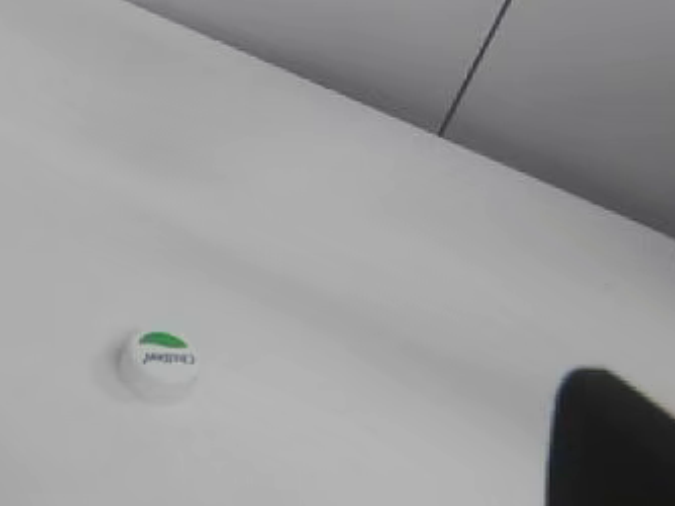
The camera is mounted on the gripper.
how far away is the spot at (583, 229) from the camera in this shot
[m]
0.675 meters, roughly.
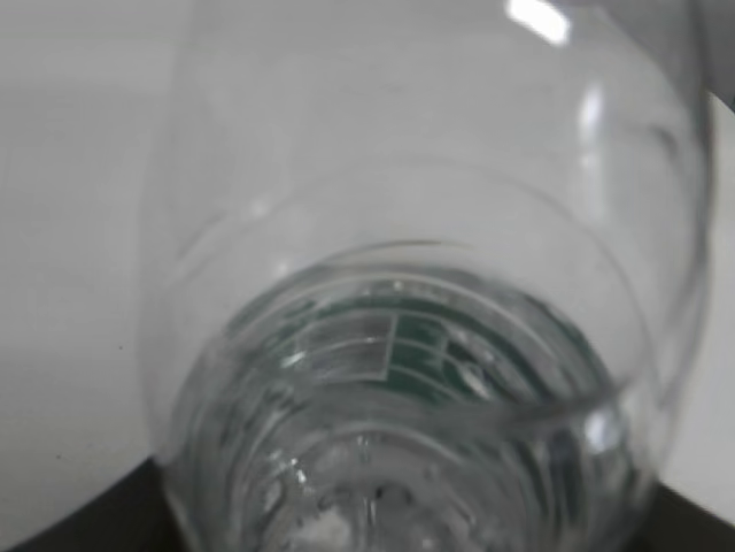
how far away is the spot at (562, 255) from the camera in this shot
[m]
0.256 meters, roughly.
